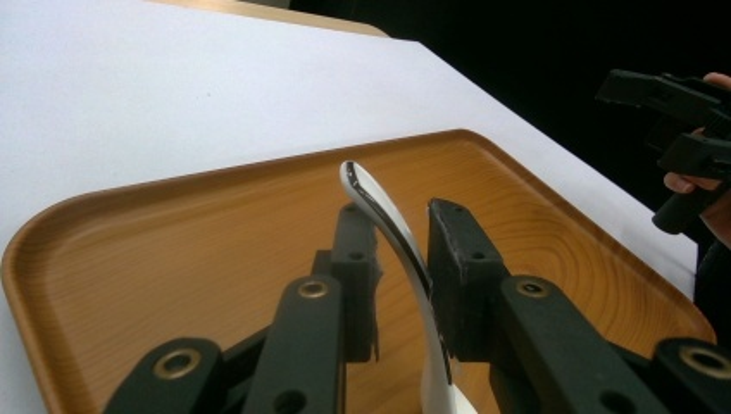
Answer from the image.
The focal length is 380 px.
The scene depth at pixel x=295, y=173 is 9.1 in.
In camera coordinates, pixel x=581, y=85 has a depth of 41.7 in.
Pixel x=33, y=323 sits 4.5 in from the camera.
From the camera's viewpoint, the farther of pixel x=252, y=154 and pixel x=614, y=194 is pixel x=614, y=194.
